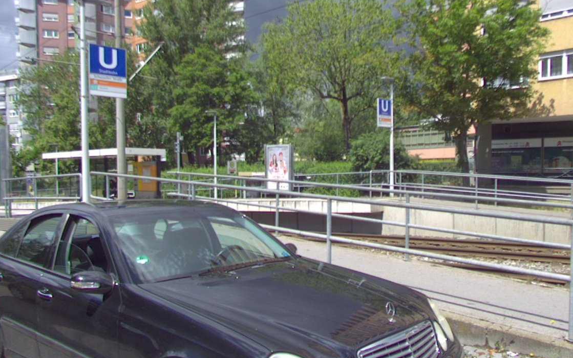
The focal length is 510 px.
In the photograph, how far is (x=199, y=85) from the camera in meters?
48.8

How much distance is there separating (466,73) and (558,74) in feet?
15.2

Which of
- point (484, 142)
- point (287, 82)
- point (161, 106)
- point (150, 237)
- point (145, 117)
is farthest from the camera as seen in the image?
point (161, 106)

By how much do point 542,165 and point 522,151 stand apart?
127 centimetres

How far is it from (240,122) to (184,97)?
665cm

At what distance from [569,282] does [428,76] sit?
57.2ft

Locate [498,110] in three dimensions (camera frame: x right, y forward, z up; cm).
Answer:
(1086, 2611, 339)

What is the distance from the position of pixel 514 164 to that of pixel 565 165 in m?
2.56

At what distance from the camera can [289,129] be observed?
61297mm

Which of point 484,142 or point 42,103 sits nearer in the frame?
point 484,142

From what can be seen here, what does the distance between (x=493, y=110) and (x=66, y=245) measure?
24179 mm

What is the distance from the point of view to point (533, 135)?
28.0 metres

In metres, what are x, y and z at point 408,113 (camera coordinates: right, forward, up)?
(6.48, 27.10, 3.39)

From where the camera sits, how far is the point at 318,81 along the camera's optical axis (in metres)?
35.9

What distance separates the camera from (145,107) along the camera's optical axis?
5197 cm

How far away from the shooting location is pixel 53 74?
63505 millimetres

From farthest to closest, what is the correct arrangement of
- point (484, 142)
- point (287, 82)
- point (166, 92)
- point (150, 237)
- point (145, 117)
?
1. point (166, 92)
2. point (145, 117)
3. point (287, 82)
4. point (484, 142)
5. point (150, 237)

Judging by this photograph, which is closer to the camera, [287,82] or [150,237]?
[150,237]

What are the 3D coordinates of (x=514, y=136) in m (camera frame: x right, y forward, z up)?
(12.87, 28.70, 2.32)

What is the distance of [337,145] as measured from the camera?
45.5 meters

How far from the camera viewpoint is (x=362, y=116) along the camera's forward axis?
1794 inches

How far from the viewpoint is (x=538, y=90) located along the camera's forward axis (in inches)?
967
